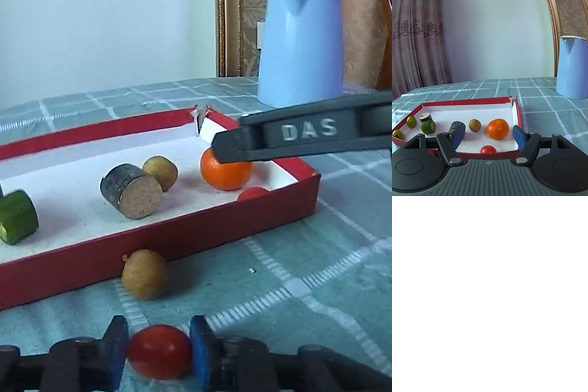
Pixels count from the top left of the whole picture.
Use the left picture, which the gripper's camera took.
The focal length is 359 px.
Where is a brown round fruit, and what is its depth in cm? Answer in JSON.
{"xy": [145, 274], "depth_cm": 18.5}
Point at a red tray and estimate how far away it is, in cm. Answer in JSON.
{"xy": [93, 263], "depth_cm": 19.5}
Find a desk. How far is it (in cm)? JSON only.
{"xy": [314, 279], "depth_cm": 20.1}
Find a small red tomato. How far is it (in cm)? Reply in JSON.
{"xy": [158, 351], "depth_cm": 13.4}
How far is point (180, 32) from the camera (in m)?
1.019
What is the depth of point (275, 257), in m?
0.222
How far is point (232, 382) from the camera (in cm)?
9.6
